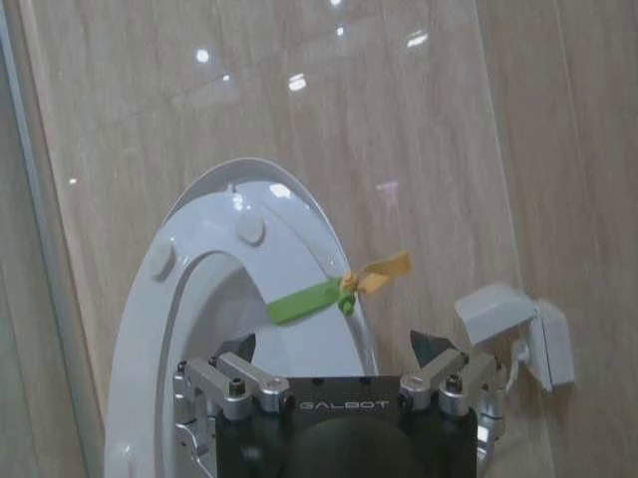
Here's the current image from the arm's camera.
Q1. I'd like the distance from the camera to the spot at (603, 35).
1) 9.5 centimeters
2) 19.1 centimeters
3) 4.7 centimeters
4) 38.6 centimeters
A1. 4

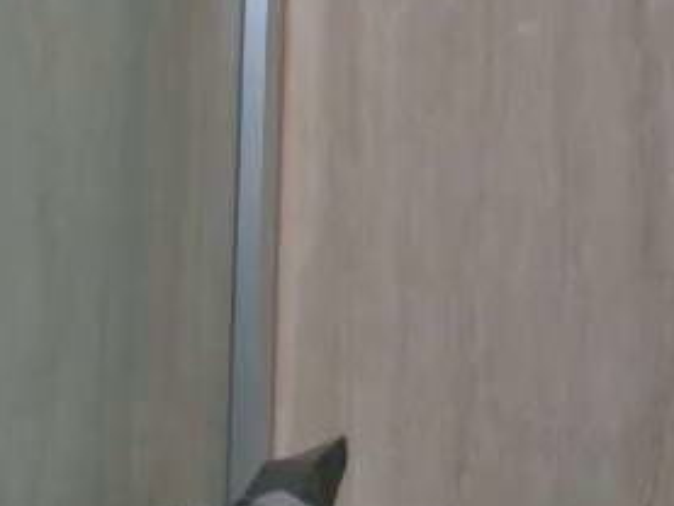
Q2. I'd like the distance from the camera to the spot at (251, 207).
1) 145.2 centimeters
2) 74.0 centimeters
3) 284.8 centimeters
A2. 2

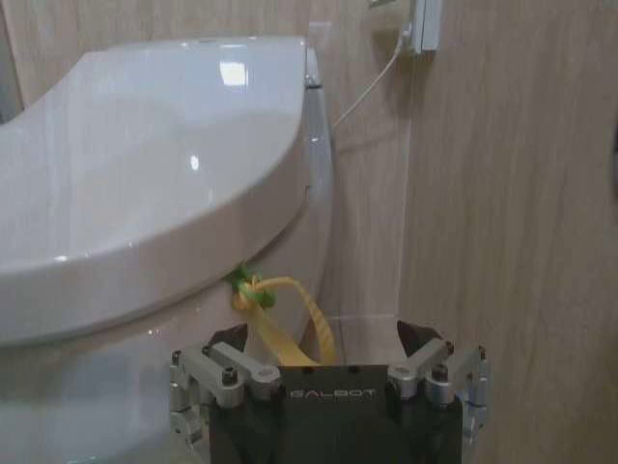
Q3. I'd like the distance from the camera to the spot at (546, 415).
1) 37.7 centimeters
2) 65.6 centimeters
A3. 1

